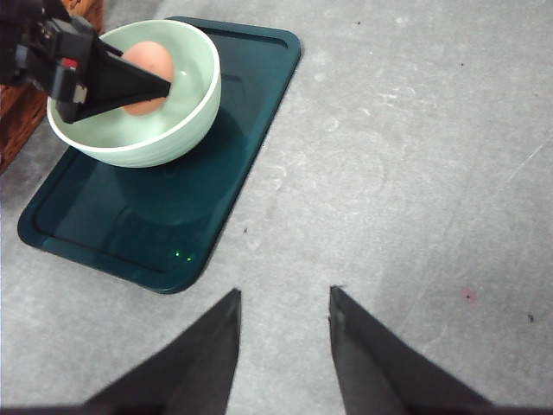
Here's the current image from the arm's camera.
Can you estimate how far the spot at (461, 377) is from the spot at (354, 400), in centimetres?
17 cm
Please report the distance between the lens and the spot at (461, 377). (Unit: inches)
9 in
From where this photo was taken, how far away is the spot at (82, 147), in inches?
10 in
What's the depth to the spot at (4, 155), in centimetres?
34 cm
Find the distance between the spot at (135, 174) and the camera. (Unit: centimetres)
33 cm
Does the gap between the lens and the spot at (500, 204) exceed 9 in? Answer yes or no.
yes
